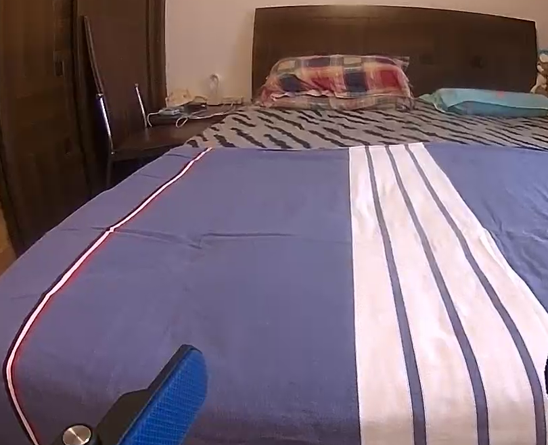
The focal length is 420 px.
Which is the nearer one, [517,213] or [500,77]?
[517,213]

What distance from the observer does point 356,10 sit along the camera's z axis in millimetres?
1877

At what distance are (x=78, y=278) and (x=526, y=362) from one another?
0.533 meters

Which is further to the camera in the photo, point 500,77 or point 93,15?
point 500,77

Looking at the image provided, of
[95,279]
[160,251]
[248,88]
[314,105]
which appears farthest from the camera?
[248,88]

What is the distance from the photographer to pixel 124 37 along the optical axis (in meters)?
1.817

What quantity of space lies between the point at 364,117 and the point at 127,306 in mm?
1274

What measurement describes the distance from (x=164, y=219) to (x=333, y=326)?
396mm

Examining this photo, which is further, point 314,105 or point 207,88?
point 207,88

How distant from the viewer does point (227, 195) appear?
775 mm

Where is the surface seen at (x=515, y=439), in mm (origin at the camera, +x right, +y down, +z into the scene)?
(188, 182, 266)

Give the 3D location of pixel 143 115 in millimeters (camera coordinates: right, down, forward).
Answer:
(-665, -518, 1957)

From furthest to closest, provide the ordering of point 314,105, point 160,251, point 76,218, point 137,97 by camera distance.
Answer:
1. point 137,97
2. point 314,105
3. point 76,218
4. point 160,251

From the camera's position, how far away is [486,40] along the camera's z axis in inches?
69.79

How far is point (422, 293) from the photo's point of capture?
431mm

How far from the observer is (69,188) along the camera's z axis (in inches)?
62.55

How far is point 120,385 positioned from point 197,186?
54.4cm

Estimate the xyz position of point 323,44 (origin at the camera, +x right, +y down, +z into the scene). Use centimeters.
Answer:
(21.4, -89.1, 195.5)

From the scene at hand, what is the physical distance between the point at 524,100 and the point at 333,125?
0.907m

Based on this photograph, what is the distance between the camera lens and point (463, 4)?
1785 millimetres

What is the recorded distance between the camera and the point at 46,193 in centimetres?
144.7

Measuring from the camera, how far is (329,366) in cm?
34.8

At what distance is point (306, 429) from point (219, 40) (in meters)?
2.184
